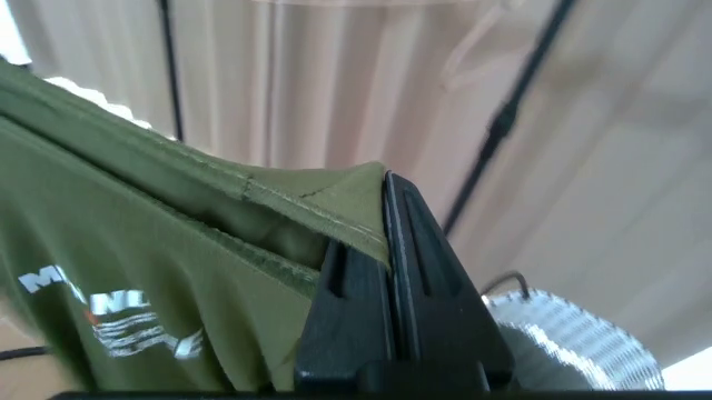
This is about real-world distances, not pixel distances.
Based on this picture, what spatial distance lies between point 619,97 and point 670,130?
0.452 feet

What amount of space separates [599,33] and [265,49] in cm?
78.7

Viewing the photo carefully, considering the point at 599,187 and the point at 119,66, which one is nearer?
the point at 599,187

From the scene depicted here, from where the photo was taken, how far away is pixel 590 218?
0.979 metres

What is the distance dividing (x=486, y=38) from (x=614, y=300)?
0.913 meters

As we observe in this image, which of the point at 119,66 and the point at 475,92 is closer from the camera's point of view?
the point at 475,92

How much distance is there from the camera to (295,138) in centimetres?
114.9

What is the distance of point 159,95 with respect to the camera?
1.236 m

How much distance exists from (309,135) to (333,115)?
4.73 inches

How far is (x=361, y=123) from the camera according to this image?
103.8 centimetres

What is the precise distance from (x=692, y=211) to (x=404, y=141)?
2.378 feet

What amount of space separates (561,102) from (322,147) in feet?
2.144

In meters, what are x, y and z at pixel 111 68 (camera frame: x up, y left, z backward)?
(0.464, 0.834, -1.244)

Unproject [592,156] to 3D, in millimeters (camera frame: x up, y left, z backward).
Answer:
(111, -579, -869)

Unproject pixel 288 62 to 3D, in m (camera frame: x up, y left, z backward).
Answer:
(0.376, 0.173, -0.975)

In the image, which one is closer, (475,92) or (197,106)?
(475,92)

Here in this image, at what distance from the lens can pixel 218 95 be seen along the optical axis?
1.130 m

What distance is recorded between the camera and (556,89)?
80.2cm

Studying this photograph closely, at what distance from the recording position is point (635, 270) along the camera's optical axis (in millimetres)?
1032

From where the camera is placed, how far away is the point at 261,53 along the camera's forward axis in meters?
1.005

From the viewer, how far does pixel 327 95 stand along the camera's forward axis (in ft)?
3.297
